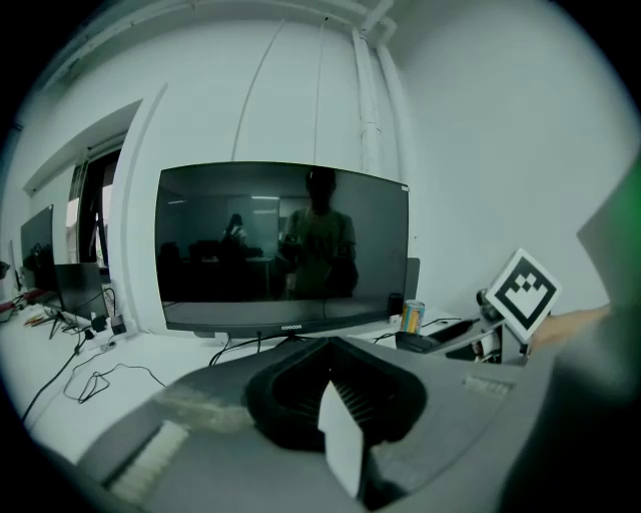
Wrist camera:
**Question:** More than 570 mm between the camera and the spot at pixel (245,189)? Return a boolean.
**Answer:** False

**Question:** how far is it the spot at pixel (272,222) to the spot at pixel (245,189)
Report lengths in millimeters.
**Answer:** 87

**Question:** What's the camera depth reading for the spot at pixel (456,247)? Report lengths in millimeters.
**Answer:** 555

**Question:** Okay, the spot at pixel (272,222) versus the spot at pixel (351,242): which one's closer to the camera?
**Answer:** spot at pixel (272,222)

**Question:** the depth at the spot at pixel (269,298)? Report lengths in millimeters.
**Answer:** 298

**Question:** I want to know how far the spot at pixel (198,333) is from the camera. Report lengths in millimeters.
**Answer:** 340

